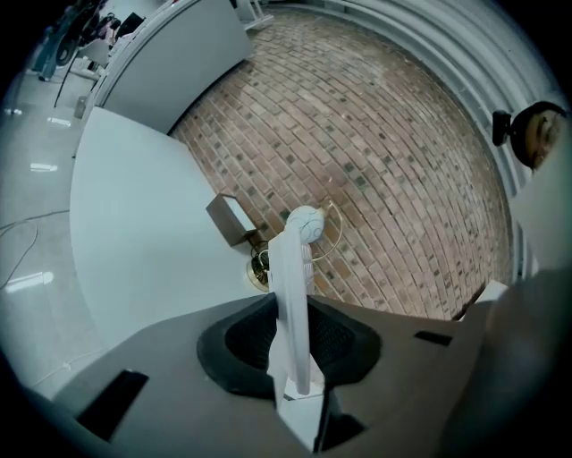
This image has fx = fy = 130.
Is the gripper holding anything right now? It's hard to tell, because the pale upright piece at the gripper could be its own closed fingers or something thin held between them.
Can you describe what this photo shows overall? A wide fisheye view looks past a gripper towards a surface with a brick pattern, next to a smooth white surface. A small box, a round white object and some thin cord or string sit near the middle. A shiny pale floor with cables is visible at the left, and a round dark-rimmed mirror or lens is at the right.
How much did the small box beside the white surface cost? The photo can't tell us its price.
Out of the point located at (292,296) and point (365,195), which one is the farther away? point (365,195)
